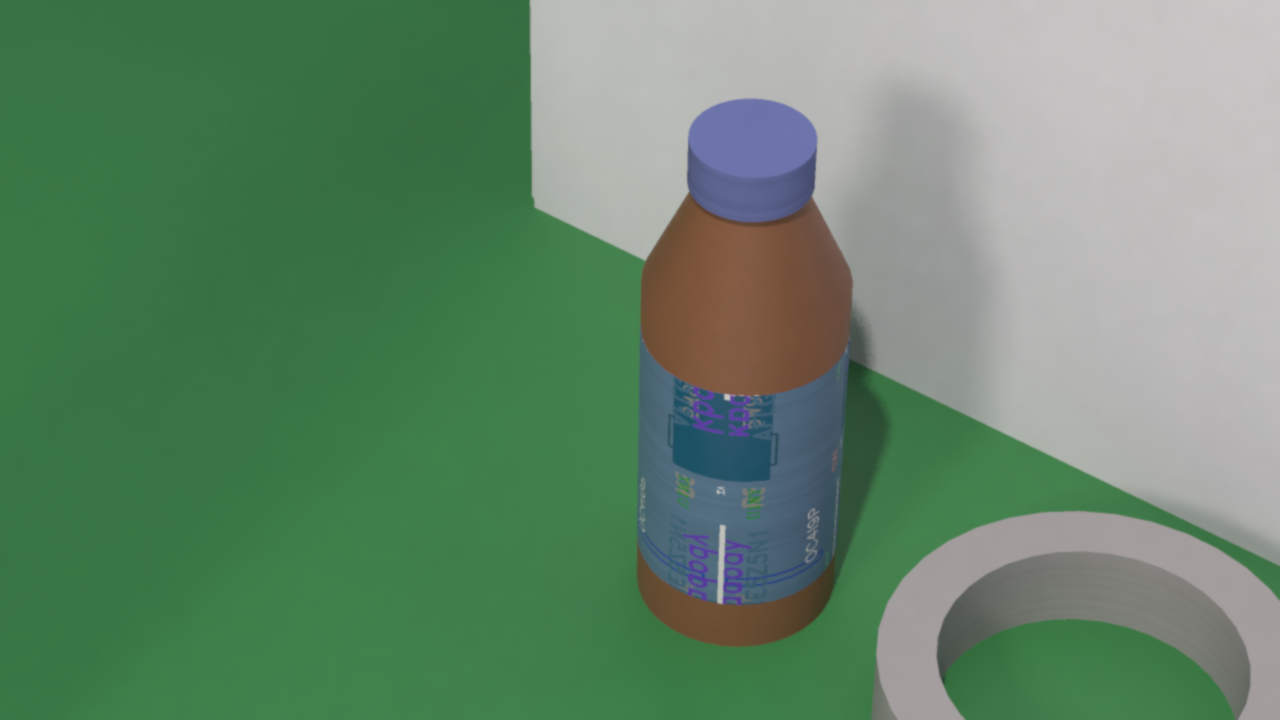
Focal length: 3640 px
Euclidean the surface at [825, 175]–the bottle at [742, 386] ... 12.3 centimeters
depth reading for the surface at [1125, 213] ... 90.8 centimeters
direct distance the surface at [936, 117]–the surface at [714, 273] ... 10.9 centimeters
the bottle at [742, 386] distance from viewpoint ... 86.0 centimeters
